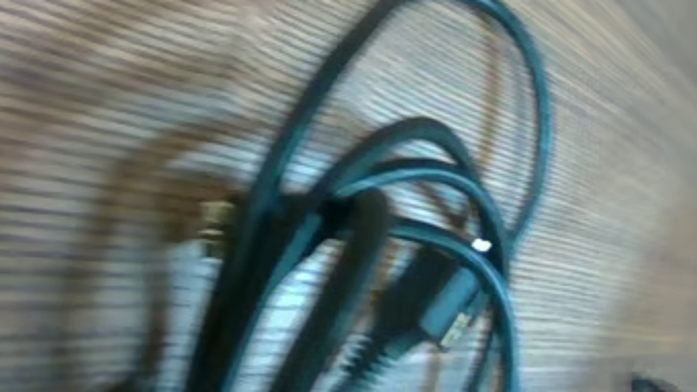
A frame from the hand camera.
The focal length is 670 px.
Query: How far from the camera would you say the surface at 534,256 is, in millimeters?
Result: 252 mm.
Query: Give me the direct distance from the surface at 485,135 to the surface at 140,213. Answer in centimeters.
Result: 12.2 cm.
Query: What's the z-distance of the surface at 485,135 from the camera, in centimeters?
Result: 22.0 cm.
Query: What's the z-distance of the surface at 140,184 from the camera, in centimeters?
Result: 13.8 cm.
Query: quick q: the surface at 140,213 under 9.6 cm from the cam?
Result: Nope.
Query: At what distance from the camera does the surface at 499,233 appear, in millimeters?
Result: 218 mm.
